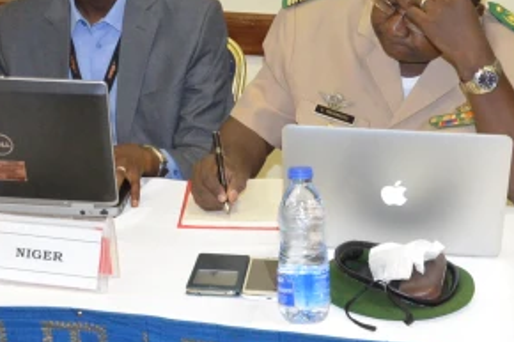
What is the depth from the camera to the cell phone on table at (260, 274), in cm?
193.9
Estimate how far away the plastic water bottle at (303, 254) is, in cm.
185.1
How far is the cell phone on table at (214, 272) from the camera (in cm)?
194.2
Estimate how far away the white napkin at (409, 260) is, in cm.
184.7
